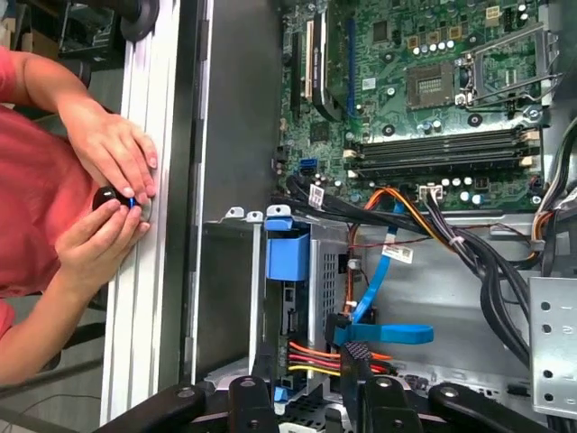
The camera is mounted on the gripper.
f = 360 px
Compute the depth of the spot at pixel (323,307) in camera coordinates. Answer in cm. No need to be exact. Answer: 25 centimetres from the camera.
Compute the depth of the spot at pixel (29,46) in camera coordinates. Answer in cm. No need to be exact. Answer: 187 centimetres from the camera.
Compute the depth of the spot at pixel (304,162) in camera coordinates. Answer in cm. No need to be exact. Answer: 38 centimetres from the camera.
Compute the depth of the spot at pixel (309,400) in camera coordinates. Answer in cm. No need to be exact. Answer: 24 centimetres from the camera.
